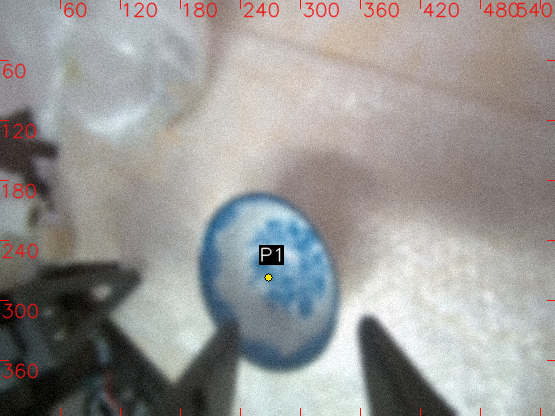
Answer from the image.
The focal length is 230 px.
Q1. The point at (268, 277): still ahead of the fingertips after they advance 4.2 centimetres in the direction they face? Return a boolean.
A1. true

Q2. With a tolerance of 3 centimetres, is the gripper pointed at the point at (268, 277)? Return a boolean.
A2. false

